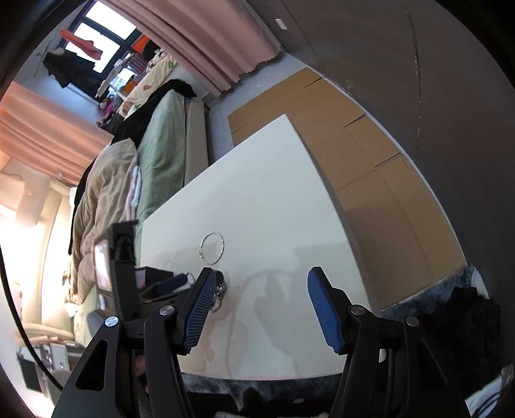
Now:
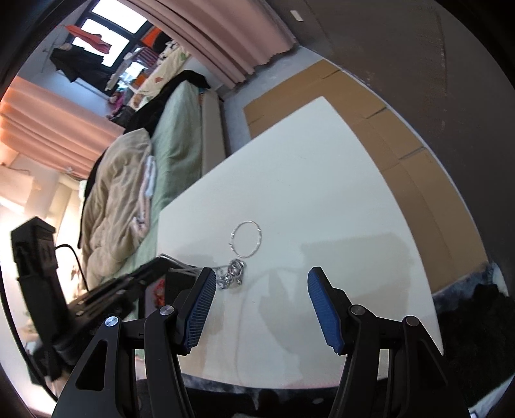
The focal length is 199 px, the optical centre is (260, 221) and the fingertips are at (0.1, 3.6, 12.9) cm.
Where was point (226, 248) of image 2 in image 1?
[197, 255]
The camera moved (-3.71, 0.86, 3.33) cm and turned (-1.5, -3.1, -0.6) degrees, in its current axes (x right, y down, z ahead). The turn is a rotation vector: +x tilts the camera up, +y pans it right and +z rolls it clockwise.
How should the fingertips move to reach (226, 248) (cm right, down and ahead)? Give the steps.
In image 1: (197, 255)
Lens distortion: too large to triangulate
Estimated depth ~ 28.5 cm
Right of the camera = (x - centre x) * depth / focal length = (226 - 260) * 28.5 / 199 = -4.9 cm
Down from the camera = (y - centre y) * depth / focal length = (248 - 221) * 28.5 / 199 = 3.9 cm
From the fingertips = (right, down, depth) - fingertips = (-4.9, 3.9, 28.5) - (0.1, 3.6, 12.9) = (-5.0, 0.3, 15.6) cm
Between the fingers? no
